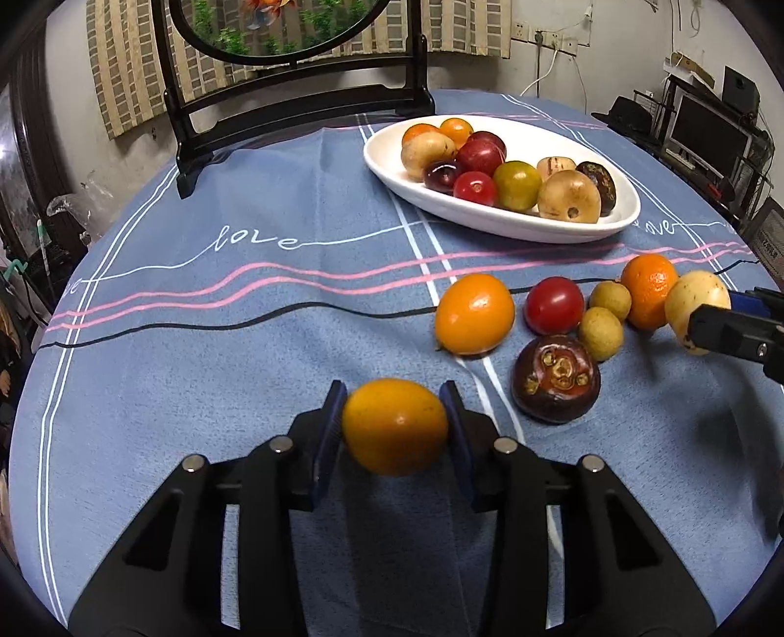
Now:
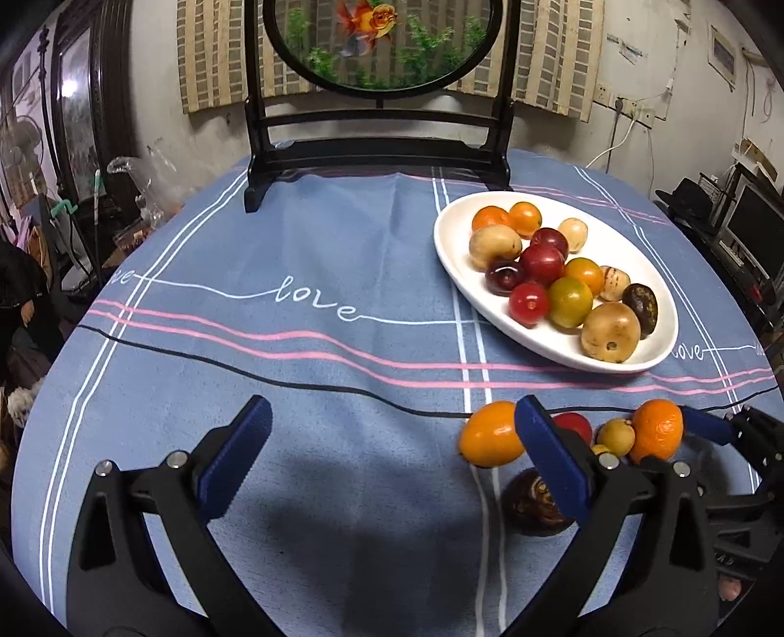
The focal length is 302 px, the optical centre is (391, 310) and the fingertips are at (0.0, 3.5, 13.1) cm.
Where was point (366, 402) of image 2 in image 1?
[320, 312]
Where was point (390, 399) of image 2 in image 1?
[347, 306]
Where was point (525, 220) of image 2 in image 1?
[456, 134]
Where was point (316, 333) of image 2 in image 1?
[258, 263]
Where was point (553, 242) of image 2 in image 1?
[488, 140]
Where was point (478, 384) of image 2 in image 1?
[441, 274]
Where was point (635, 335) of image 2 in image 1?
[594, 199]
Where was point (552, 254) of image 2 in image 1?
[489, 147]
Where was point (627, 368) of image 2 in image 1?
[597, 227]
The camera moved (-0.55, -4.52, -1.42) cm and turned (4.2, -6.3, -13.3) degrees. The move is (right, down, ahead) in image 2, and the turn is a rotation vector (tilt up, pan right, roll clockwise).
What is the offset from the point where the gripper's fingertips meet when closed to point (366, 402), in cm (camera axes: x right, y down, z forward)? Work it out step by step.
Match in image 1: (320, 312)
Lens distortion: small
With the camera's turn undone = (320, 312) rotated by (-4.2, 6.3, 13.3) degrees = (353, 321)
Disparity in y = 321 − 402 = -81 px
Pixels from centre = 321 − 310 = 11 px
Depth = (focal length × move down − pixels from centre × move ahead) ÷ disparity = (302 × (-4.52) − 11 × (-1.42)) ÷ (-81) = (-1365.04 − (-15.62)) ÷ (-81) = -1349.42 ÷ (-81) = 16.7 cm
Right of the camera = (x − centre x) × depth ÷ focal length = (366 − 391) × 16.7 ÷ 302 = -1.4 cm
Down from the camera = (y − centre y) × depth ÷ focal length = (402 − 310) × 16.7 ÷ 302 = 5.1 cm
From the fingertips = (right, down, depth) − fingertips = (-1.4, 5.1, 16.7) − (0.0, 3.5, 13.1) = (-1.4, 1.6, 3.6) cm
Is that point where the fingertips would close? no
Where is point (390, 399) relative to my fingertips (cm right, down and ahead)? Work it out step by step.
Match in image 1: (347, 306)
Lens distortion: small
With the camera's turn undone = (347, 306) rotated by (-4.2, 6.3, 13.3) degrees = (380, 322)
Disparity in y = 322 − 399 = -77 px
Pixels from centre = 322 − 310 = 12 px
Depth = (focal length × move down − pixels from centre × move ahead) ÷ disparity = (302 × (-4.52) − 12 × (-1.42)) ÷ (-77) = (-1365.04 − (-17.04)) ÷ (-77) = -1348 ÷ (-77) = 17.5 cm
Right of the camera = (x − centre x) × depth ÷ focal length = (390 − 391) × 17.5 ÷ 302 = -0.1 cm
Down from the camera = (y − centre y) × depth ÷ focal length = (399 − 310) × 17.5 ÷ 302 = 5.2 cm
From the fingertips = (right, down, depth) − fingertips = (-0.1, 5.2, 17.5) − (0.0, 3.5, 13.1) = (-0.1, 1.7, 4.4) cm
Is that point where the fingertips would close? no
